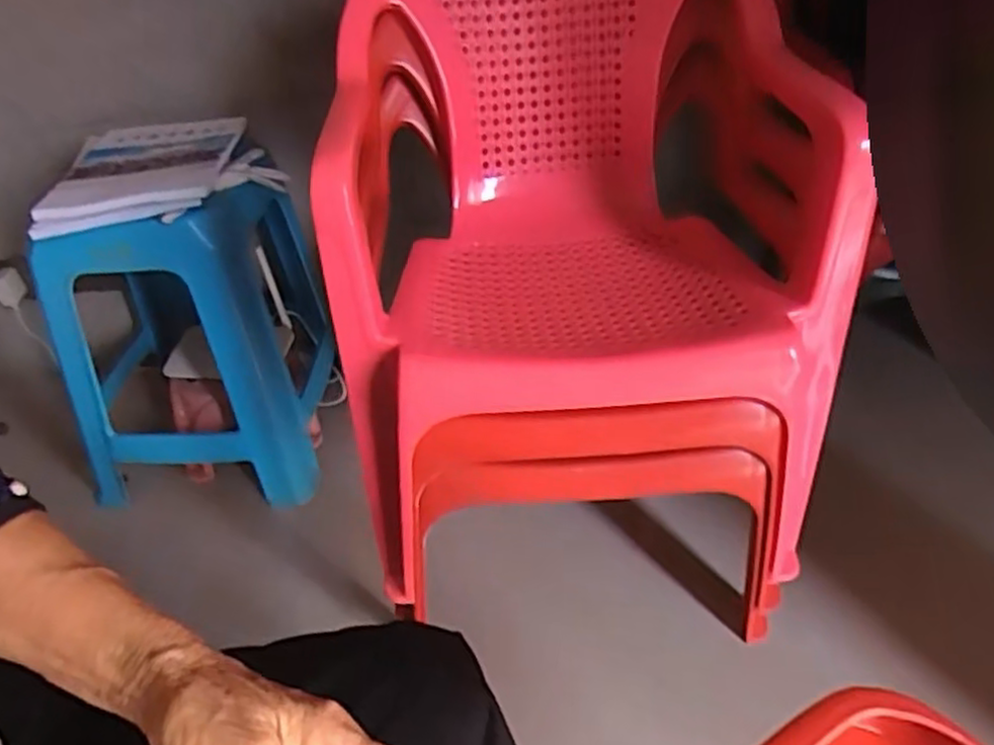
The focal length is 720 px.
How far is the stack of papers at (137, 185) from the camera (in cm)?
100.0
